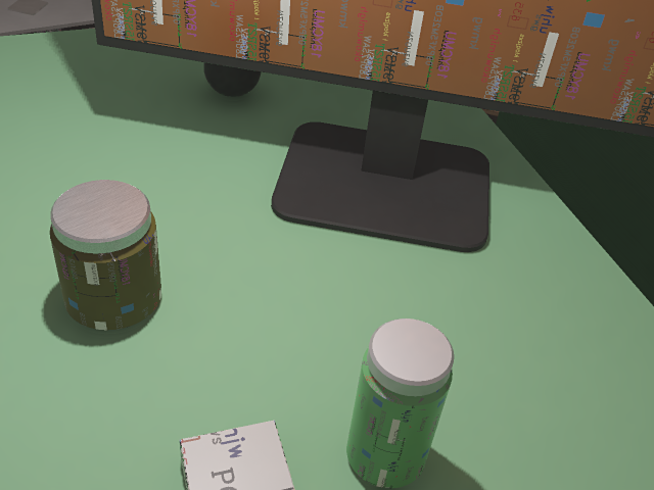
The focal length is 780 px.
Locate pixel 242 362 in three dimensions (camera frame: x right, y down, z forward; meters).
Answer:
(-0.069, 0.097, 0.642)

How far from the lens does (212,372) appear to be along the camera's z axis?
2.074 feet

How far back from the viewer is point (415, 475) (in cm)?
56.3

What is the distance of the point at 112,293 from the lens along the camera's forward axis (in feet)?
2.033

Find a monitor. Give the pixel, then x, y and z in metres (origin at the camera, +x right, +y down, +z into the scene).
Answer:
(459, 61), at (0.121, -0.168, 0.713)

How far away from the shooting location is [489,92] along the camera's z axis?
0.729 meters

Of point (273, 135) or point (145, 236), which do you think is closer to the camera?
point (145, 236)

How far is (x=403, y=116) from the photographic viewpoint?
0.774 m

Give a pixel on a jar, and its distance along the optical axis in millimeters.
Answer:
[399,401], 494 millimeters

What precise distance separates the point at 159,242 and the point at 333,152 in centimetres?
22.1

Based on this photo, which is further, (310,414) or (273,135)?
(273,135)

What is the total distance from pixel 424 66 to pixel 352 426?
0.347 meters

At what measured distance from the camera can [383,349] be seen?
1.639ft

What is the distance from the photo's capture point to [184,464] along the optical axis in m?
0.541

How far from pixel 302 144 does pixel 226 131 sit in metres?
0.091

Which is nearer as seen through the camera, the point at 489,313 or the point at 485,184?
the point at 489,313

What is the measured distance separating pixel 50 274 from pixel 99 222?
5.05 inches

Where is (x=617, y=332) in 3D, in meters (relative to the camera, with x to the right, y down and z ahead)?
(0.263, 0.079, 0.702)

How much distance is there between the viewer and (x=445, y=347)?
1.657 ft
